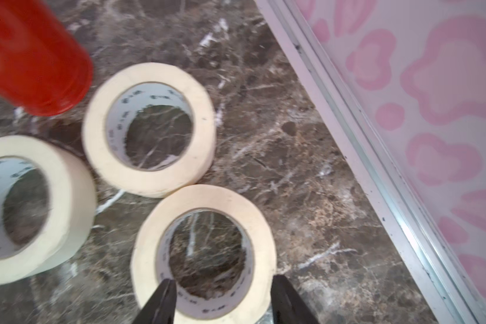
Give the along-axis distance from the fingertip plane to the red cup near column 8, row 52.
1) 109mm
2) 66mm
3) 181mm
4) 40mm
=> 1
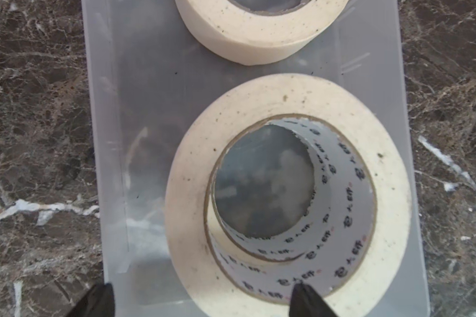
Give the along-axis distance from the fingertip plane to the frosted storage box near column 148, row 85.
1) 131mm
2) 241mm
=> 1
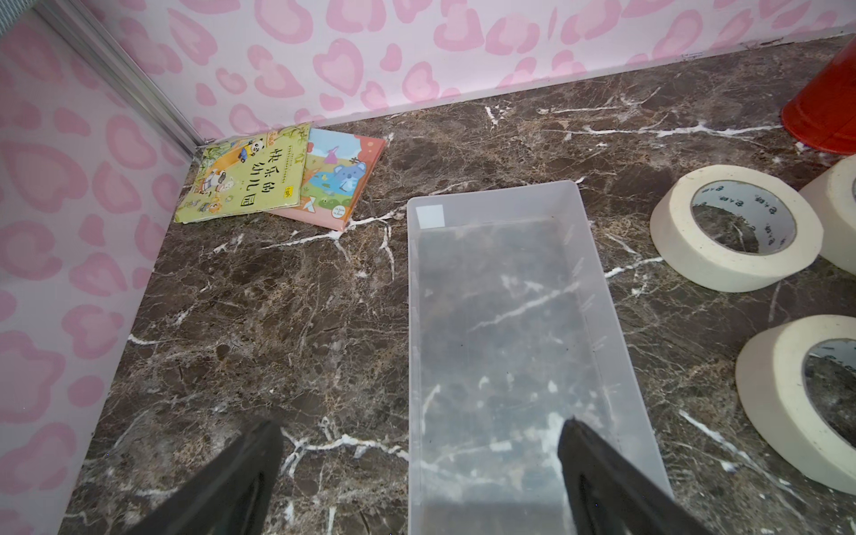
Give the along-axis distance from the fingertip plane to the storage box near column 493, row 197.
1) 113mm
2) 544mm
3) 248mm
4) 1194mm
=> 3
